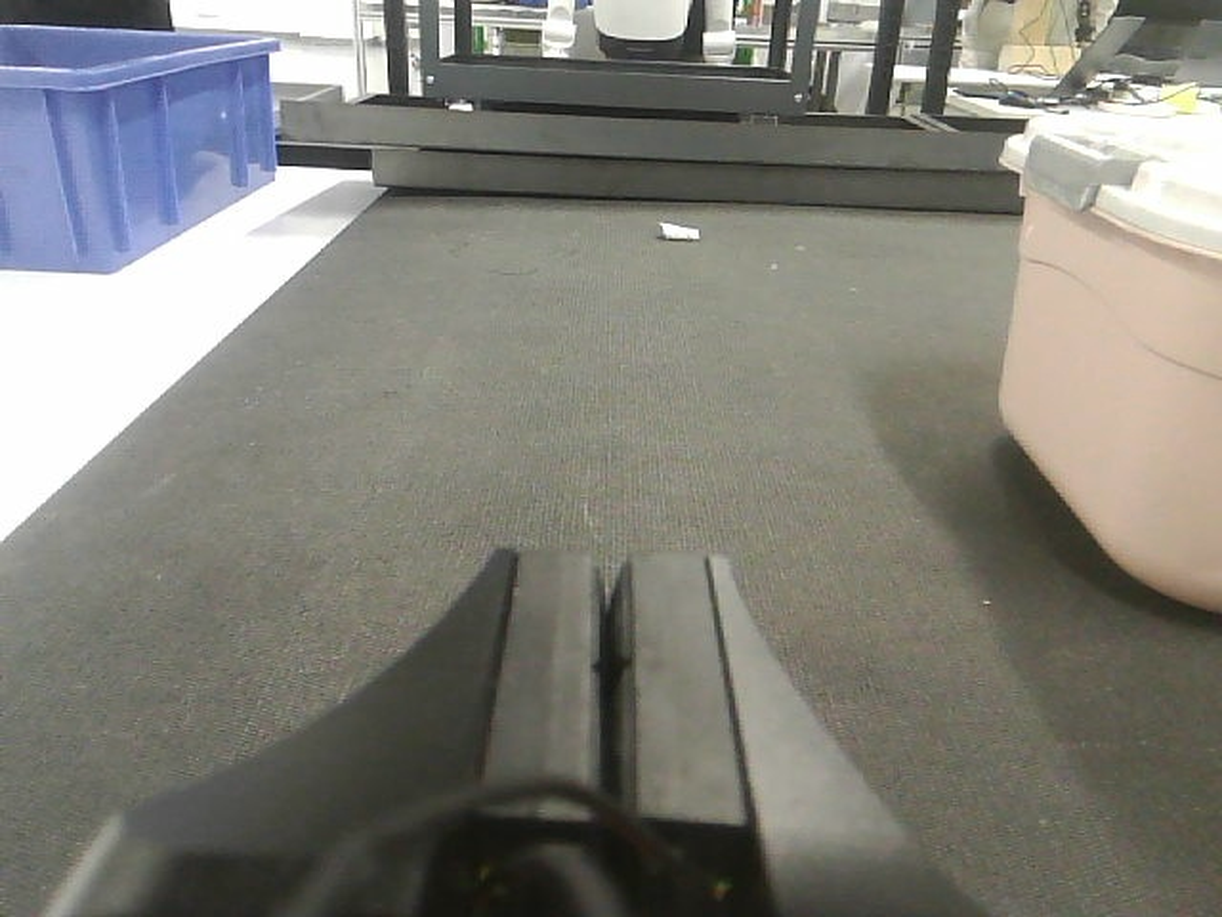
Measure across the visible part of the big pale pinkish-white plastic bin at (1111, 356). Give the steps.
Real span: about 19.5 cm
Opposite edges: (1111, 117), (1111, 556)
Span in the image = 556 - 117 = 439 px
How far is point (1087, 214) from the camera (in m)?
0.376
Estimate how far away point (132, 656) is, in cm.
31.8
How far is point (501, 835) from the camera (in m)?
0.064
